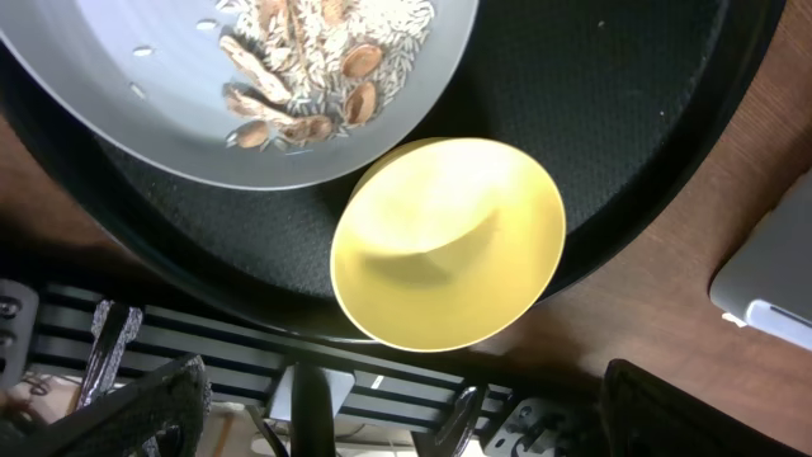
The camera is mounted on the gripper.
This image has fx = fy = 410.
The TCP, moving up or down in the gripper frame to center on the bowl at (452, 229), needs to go 34 mm down.
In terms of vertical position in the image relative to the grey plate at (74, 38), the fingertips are further down.
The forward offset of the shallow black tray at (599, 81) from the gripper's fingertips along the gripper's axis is 174 mm.
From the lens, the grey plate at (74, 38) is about 165 mm away.
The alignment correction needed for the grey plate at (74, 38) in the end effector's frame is 134 mm to the left and 72 mm up.
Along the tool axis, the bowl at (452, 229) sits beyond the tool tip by 157 mm.
